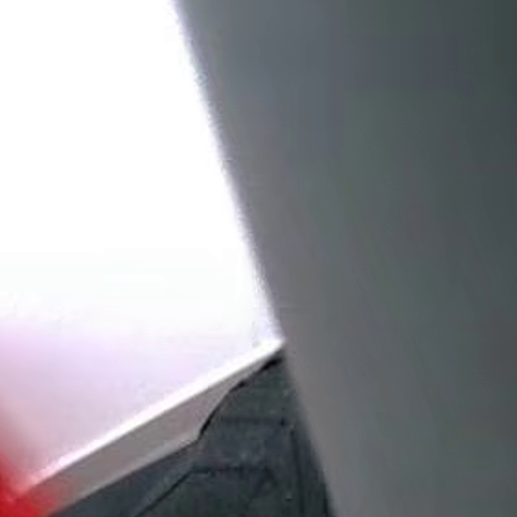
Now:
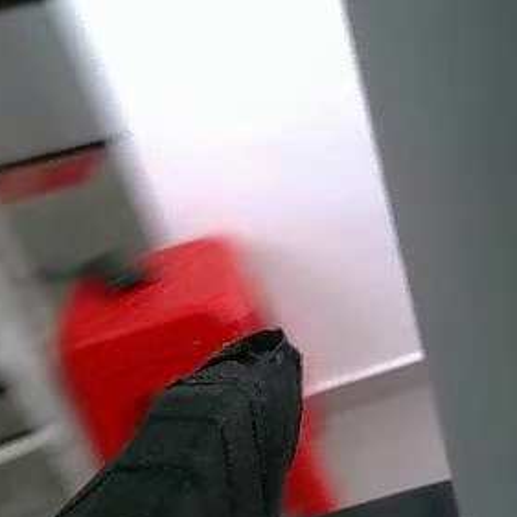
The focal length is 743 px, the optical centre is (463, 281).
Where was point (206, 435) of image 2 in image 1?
on the gripper
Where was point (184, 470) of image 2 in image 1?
on the gripper
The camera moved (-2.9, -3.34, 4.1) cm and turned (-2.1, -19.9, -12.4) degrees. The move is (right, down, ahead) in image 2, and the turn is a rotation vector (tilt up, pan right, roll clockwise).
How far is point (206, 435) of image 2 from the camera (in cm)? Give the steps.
In image 1: it moves with the camera, so can't triangulate
Depth ≈ 7.5 cm
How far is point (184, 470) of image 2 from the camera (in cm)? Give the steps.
In image 1: it moves with the camera, so can't triangulate
Depth ≈ 7.0 cm
